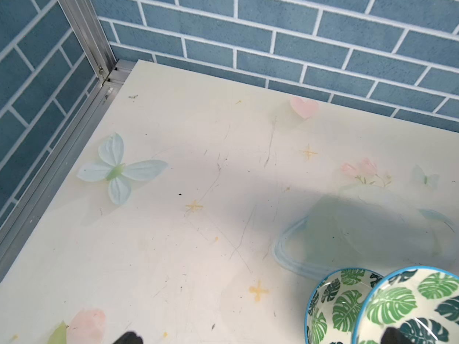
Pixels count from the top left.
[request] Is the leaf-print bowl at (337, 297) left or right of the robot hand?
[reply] Right for the leaf-print bowl at (337, 297).
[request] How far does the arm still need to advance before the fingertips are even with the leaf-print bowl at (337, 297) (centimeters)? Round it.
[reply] That'd be 10 cm.
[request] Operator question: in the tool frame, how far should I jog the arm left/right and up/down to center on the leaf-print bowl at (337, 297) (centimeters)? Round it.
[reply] The gripper should go 7 cm right and 11 cm down.
